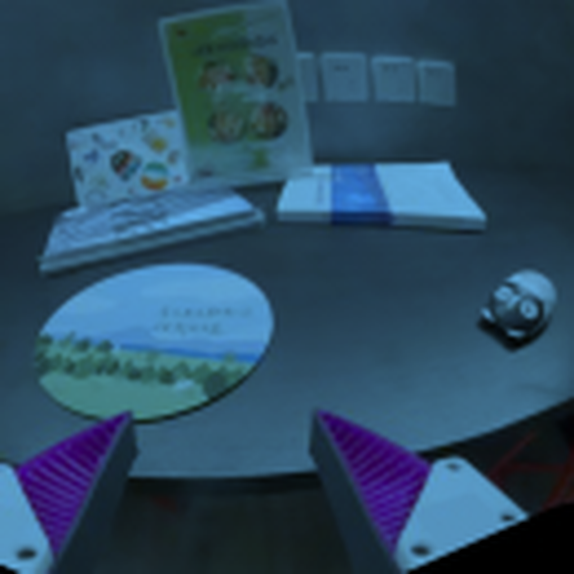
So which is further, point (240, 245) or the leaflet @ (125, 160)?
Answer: The leaflet @ (125, 160).
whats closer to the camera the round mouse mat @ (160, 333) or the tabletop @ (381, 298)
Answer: The round mouse mat.
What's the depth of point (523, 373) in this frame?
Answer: Approx. 10.2 inches.
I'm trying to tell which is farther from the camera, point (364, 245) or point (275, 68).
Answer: Point (275, 68).
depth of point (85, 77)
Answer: Approx. 22.5 inches.
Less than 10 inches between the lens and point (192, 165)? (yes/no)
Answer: No.
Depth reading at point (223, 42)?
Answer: Approx. 20.6 inches.
